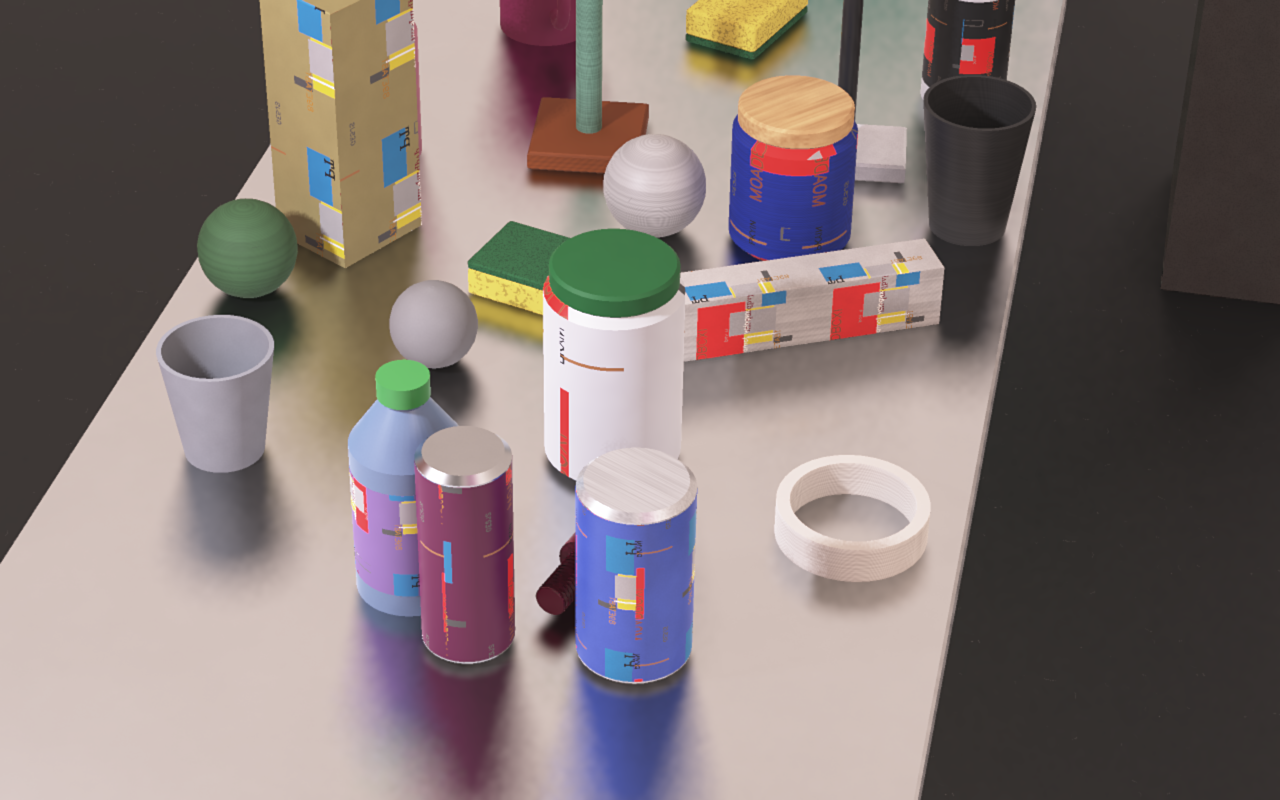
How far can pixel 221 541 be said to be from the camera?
159.6cm

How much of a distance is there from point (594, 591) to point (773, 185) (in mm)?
439

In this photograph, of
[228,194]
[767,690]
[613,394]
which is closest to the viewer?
[767,690]

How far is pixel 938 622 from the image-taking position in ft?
5.07

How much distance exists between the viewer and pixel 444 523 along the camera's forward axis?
4.750 ft

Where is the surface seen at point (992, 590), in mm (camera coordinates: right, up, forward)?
(362, -196, 2751)

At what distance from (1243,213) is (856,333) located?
146.6 cm

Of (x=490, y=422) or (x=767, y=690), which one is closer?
(x=767, y=690)

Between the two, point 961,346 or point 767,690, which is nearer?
point 767,690

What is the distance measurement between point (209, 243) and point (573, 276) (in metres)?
0.31

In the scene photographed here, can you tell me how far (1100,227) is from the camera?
3321 mm

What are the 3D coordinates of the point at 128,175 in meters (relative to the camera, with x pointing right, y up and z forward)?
(-0.647, 0.284, 3.389)

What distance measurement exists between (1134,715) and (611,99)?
3.046 feet

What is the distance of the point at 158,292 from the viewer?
124.99 inches

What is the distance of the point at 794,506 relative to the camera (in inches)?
63.85

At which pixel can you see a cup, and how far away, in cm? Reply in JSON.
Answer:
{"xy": [974, 155], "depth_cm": 181.9}

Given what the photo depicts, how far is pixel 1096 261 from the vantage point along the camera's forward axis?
3258 millimetres

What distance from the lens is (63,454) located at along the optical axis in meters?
2.92
